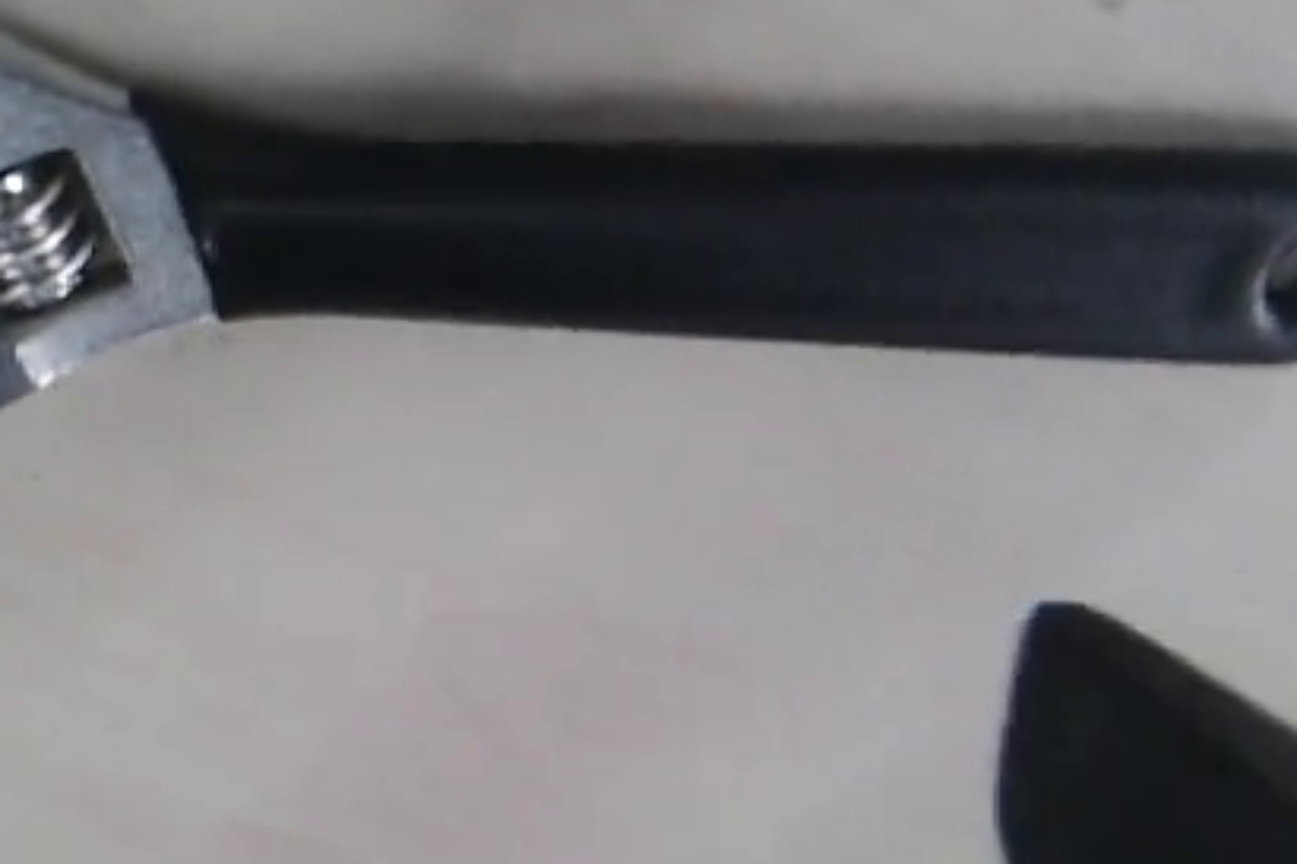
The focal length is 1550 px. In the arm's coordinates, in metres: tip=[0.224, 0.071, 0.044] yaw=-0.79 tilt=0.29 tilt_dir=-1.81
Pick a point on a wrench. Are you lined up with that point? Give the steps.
Wrench: pixel (463, 213)
Going straight down, the gripper lands at: (354, 329)
Error right in the picture ~ 0.010 m
Error up in the picture ~ 0.018 m
Picture right, in the arm's axes = (cos(yaw), sin(yaw)) = (cos(-0.79), sin(-0.79)) = (0.704, -0.710)
Picture up, in the arm's axes = (-sin(yaw), cos(yaw)) = (0.710, 0.704)
Move = error right * picture right + error up * picture up = 0.010 * (0.704, -0.710) + 0.018 * (0.710, 0.704) = (0.020, 0.006) m
New position = tip + move = (0.224, 0.071) + (0.020, 0.006) = (0.244, 0.077) m
Distance to move = sqrt(0.020**2 + 0.006**2) = 0.021 m
Lined up (within 0.02 m)? 0.021 >= 0.02, so no
